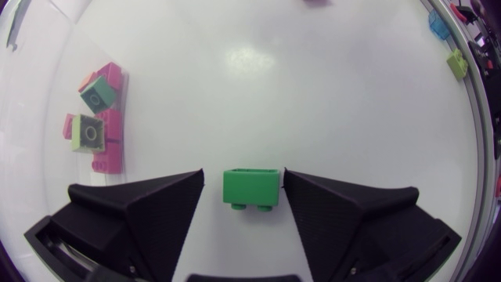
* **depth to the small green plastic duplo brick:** 3.7 inches
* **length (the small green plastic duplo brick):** 1.3 inches
